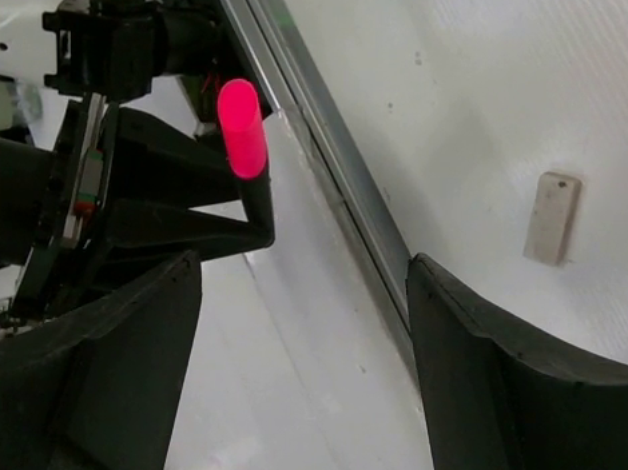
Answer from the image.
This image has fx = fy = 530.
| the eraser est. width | 2 centimeters |
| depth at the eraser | 31 centimeters |
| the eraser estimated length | 6 centimeters |
